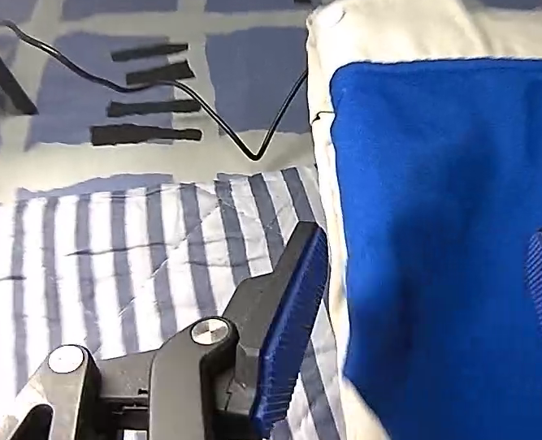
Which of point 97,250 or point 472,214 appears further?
point 97,250

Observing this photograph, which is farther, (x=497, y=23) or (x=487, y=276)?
(x=497, y=23)

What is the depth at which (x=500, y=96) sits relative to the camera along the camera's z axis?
0.20 metres

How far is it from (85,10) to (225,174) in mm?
250

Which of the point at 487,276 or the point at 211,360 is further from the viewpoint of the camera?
the point at 487,276

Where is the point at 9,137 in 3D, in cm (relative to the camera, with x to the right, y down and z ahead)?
(-20.4, -4.9, 34.5)

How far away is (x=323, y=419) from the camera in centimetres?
24.4

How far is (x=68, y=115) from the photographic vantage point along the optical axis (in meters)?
0.36

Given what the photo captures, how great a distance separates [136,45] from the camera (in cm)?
41.4

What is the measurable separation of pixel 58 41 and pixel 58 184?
0.17m

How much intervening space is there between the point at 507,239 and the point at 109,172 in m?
0.26

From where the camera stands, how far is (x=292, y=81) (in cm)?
39.5

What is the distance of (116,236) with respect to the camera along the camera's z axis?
0.985 feet

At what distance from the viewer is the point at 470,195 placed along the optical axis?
0.17 m

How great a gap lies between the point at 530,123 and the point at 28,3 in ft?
1.58

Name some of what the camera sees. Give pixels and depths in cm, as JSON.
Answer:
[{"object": "blue garment", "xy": [500, 182], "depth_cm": 18.0}, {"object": "striped sheet", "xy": [13, 287], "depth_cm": 27.5}]

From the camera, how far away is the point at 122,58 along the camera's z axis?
15.93 inches

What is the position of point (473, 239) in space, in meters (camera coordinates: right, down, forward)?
(0.071, 0.008, 0.169)
